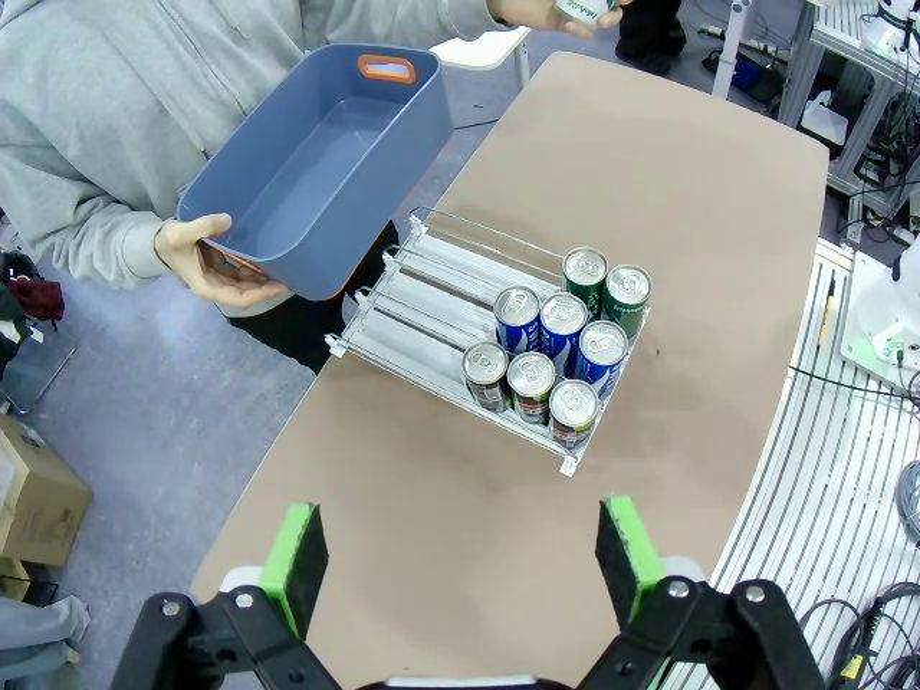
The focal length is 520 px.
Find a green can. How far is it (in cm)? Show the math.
Location: (627, 288)
Edge pixels: (604, 294), (646, 306)
Size in the image = √((646 - 604)² + (306 - 294)²) = 44 px
True size ≈ 4.9 cm
Distance from the camera = focal length × true size / size in the image = 520 × 4.9 / 44 = 57.9 cm
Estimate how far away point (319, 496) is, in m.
0.65
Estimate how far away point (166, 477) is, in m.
1.64
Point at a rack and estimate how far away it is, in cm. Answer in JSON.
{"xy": [413, 327], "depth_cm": 72.7}
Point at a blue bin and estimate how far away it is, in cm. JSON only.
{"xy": [321, 164], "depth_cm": 57.4}
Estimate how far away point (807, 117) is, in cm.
154.6
